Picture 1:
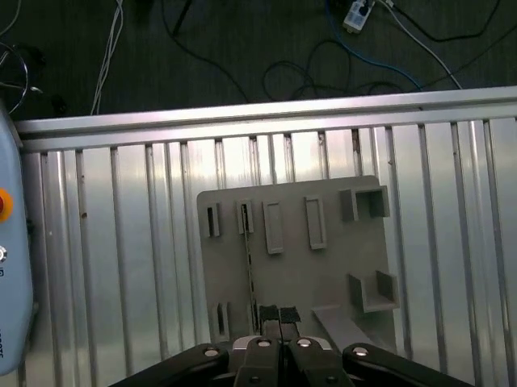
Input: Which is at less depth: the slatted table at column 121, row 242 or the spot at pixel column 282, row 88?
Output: slatted table at column 121, row 242
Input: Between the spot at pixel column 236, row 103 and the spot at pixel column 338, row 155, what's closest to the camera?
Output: spot at pixel column 338, row 155
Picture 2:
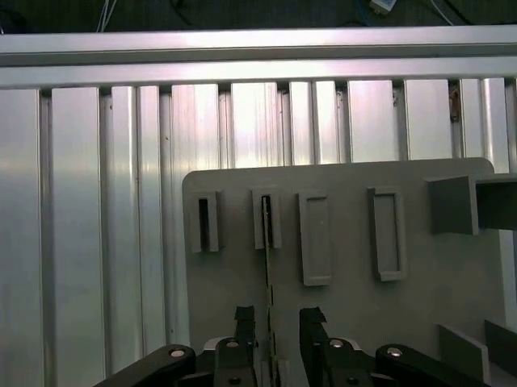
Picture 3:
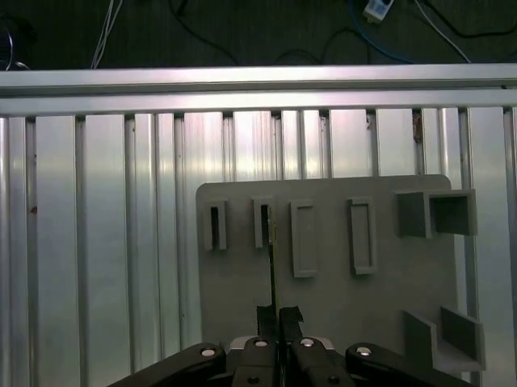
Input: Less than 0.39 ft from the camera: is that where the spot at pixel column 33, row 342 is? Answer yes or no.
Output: no
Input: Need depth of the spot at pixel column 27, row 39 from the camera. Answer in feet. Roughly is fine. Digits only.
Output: 4
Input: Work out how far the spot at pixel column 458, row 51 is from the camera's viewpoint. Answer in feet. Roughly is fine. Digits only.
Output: 4
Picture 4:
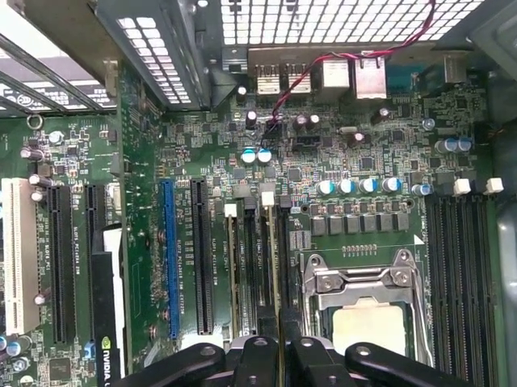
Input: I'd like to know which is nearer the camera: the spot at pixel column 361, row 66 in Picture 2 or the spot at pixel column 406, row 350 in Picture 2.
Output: spot at pixel column 406, row 350 in Picture 2
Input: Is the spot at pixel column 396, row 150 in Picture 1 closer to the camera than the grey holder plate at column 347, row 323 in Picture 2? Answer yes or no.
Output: no
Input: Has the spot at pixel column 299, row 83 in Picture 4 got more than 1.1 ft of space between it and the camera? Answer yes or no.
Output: no
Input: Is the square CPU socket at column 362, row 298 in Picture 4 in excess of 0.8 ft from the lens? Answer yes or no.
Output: no
